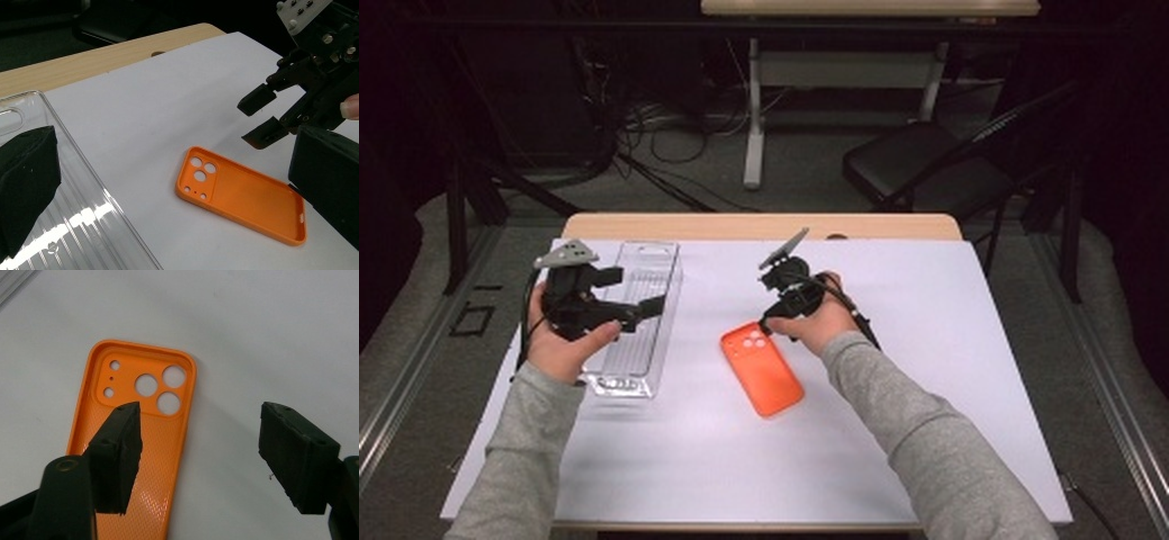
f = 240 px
Question: Who's closer to the camera, the tray at (83, 188) or the spot at (45, 34)?
Answer: the tray at (83, 188)

Question: Compared with the spot at (325, 98), is the spot at (190, 112) closer to the camera? Yes or no?
Answer: no

Question: What's the depth to the spot at (178, 154)?
Answer: around 319 mm

Question: For this image, determine the depth of the spot at (13, 79).
Answer: around 358 mm

Question: I'm trying to figure out if the spot at (173, 132) or the spot at (174, 40) is closer to the camera. Which?
Answer: the spot at (173, 132)

